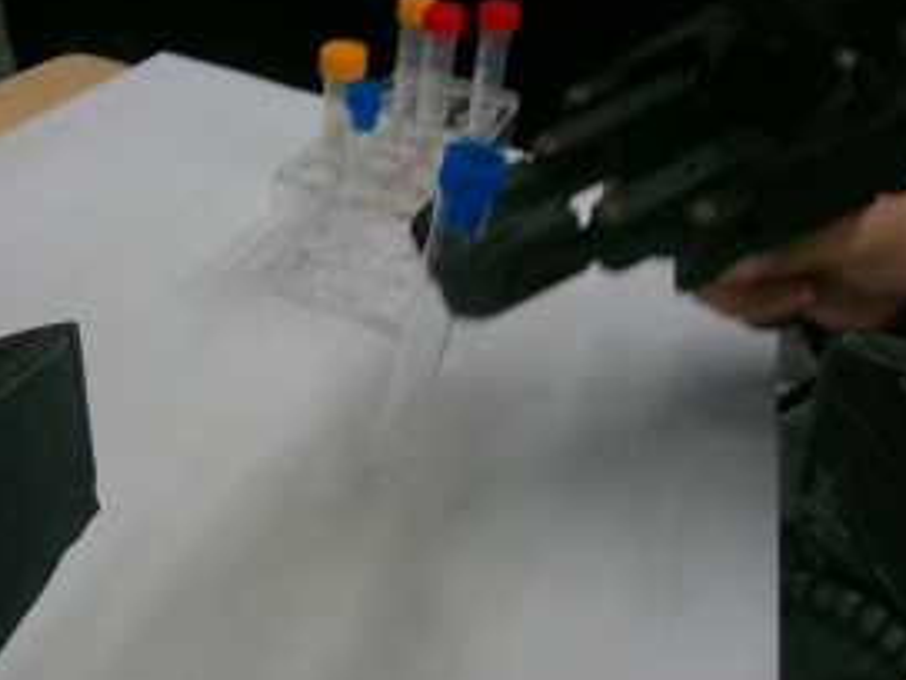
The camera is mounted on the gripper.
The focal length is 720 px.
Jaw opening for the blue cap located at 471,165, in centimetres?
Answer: 1.6 cm.
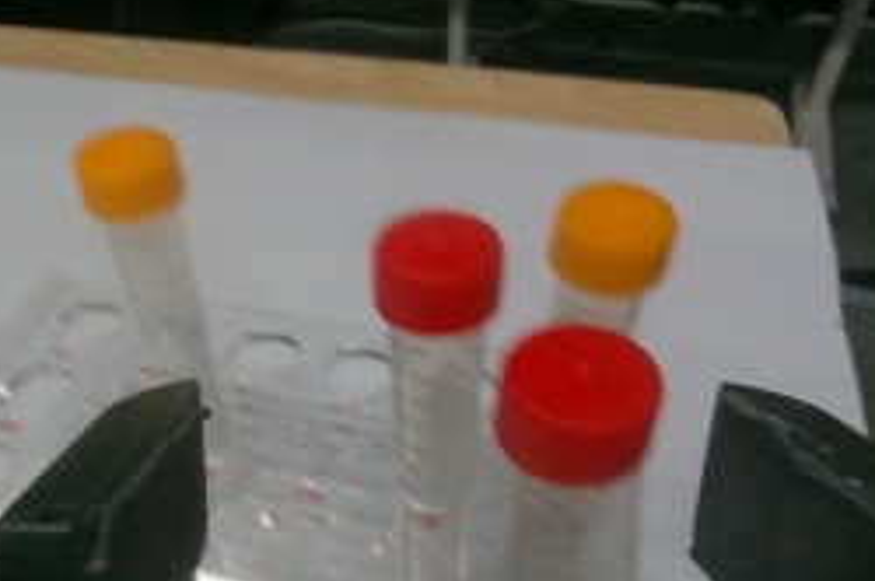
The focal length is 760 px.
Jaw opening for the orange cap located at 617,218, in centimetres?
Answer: 1.8 cm.
